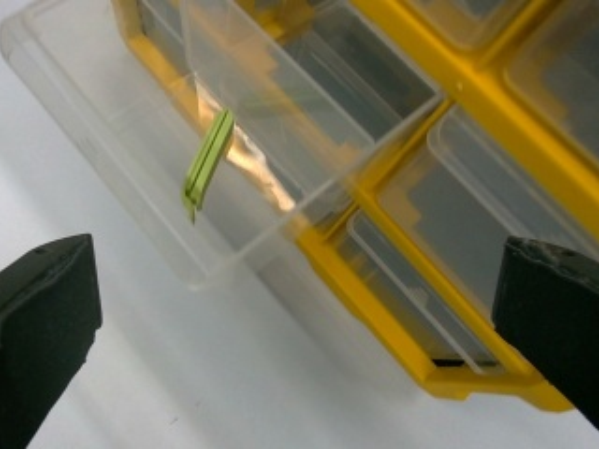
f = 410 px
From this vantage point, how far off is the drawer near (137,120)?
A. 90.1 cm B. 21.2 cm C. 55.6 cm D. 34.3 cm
D.
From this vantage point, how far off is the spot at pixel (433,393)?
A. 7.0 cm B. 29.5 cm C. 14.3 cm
B.
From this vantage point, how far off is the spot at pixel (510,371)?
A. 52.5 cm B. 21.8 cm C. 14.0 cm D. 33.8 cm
B.
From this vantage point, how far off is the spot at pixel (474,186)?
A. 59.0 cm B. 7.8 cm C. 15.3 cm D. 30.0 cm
C.
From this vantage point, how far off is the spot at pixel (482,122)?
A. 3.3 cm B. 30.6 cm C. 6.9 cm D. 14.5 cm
D.
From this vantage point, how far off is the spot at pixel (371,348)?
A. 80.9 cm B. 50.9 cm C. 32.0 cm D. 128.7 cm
C.
